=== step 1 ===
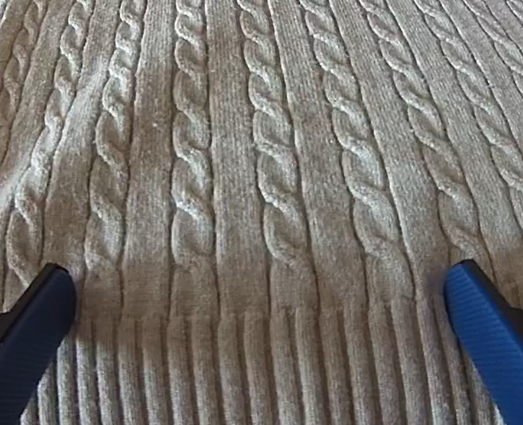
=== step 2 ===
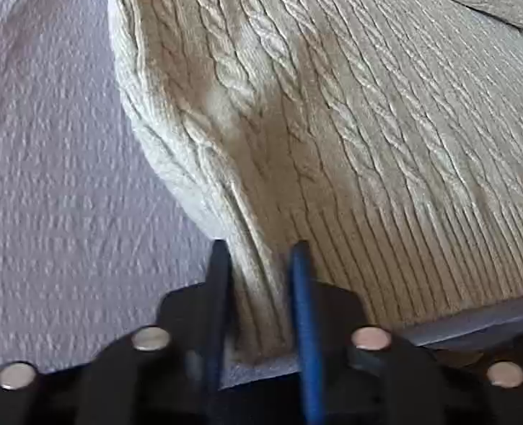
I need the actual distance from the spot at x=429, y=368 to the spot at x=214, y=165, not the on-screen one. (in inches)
3.2

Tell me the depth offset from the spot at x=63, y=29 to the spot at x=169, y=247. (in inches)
-1.0

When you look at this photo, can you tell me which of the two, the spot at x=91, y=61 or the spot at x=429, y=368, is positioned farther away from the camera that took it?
spot at x=91, y=61

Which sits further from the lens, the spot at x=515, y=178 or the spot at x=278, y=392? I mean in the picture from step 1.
spot at x=515, y=178

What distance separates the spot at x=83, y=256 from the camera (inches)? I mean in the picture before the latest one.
4.6

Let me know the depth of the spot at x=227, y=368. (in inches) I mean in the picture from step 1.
4.1

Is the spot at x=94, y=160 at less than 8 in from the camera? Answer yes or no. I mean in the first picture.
yes

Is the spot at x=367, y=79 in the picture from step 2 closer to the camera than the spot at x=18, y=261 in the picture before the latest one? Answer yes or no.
no

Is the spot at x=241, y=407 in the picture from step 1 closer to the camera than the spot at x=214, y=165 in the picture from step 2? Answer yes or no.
yes

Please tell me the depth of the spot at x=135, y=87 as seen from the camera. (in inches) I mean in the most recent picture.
5.6

